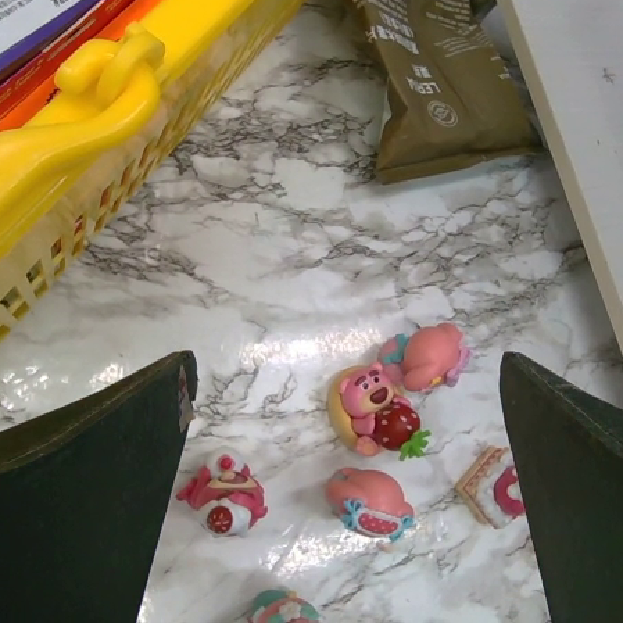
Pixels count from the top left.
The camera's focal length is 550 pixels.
Tell me if the pink bear toy @ (425, 360) is wider than 2 in. Yes or no?
No

What's the camera's distance to the strawberry @ (397, 422), in inches? No need to be exact.
Approximately 14 in

distance from camera to the yellow basket, in inches? No need to be exact.
Approximately 4 in

